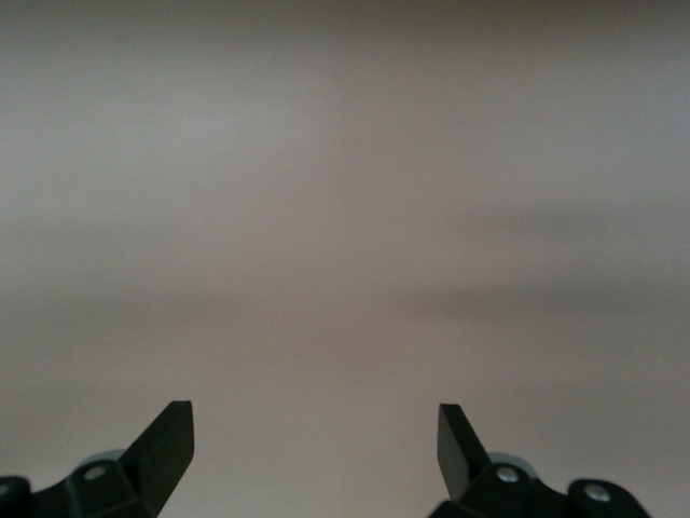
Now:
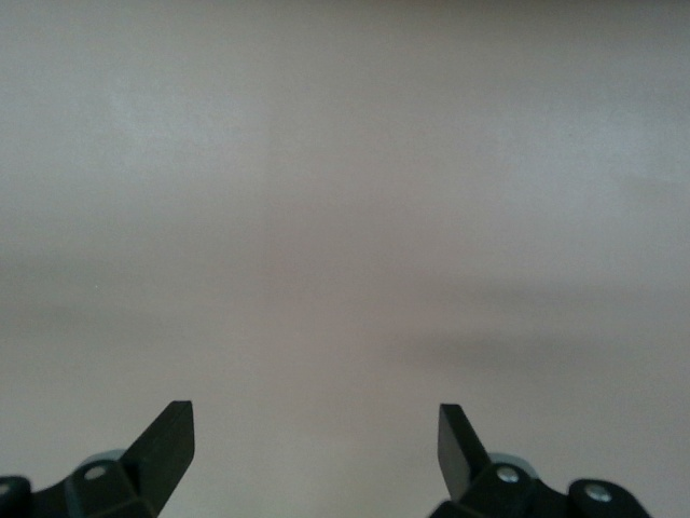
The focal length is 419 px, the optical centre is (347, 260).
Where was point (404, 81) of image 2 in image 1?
[497, 123]
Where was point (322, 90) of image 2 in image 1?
[400, 143]
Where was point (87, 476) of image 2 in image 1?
on the gripper
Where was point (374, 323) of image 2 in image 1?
[473, 393]
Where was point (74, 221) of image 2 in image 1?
[143, 307]
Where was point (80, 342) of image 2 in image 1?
hidden
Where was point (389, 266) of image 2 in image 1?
[488, 332]
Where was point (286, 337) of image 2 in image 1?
[375, 412]
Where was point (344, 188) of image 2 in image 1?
[432, 251]
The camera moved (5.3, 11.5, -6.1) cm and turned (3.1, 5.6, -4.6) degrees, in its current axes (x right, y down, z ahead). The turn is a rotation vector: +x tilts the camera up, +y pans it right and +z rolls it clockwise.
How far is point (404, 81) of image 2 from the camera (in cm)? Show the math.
Match in image 1: (497, 123)
Lens distortion: small
Corrected for the turn = (497, 123) rotated by (-3.1, -5.6, 4.6) degrees = (459, 162)
Shift in y = 162 - 81 = 81 px
Pixels from centre = 162 - 260 = -98 px
Depth = (focal length × move down - pixels from centre × move ahead) / shift = (419 × 11.5 - (-98) × (-6.1)) / 81 = (4818.5 - 597.8) / 81 = 4220.7 / 81 = 52.1 cm
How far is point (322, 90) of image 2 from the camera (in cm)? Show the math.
Match in image 1: (400, 143)
Lens distortion: small
Corrected for the turn = (400, 143) rotated by (-3.1, -5.6, 4.6) degrees = (366, 171)
Shift in y = 171 - 90 = 81 px
Pixels from centre = 171 - 260 = -89 px
Depth = (focal length × move down - pixels from centre × move ahead) / shift = (419 × 11.5 - (-89) × (-6.1)) / 81 = (4818.5 - 542.9) / 81 = 4275.6 / 81 = 52.8 cm
